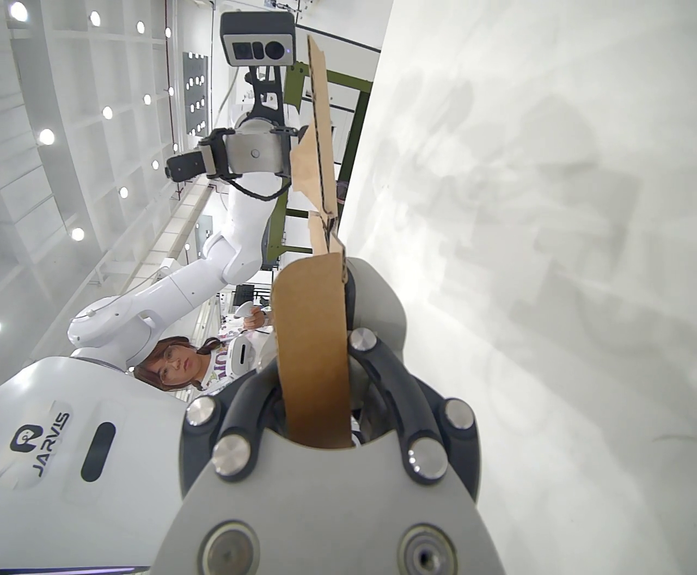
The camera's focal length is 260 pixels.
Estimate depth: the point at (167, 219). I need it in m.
6.033
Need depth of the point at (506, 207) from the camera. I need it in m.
0.222
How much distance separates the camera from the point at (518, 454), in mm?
196
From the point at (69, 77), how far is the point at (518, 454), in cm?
620.8
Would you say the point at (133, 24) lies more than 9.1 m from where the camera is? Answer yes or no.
no
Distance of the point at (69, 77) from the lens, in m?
3.490
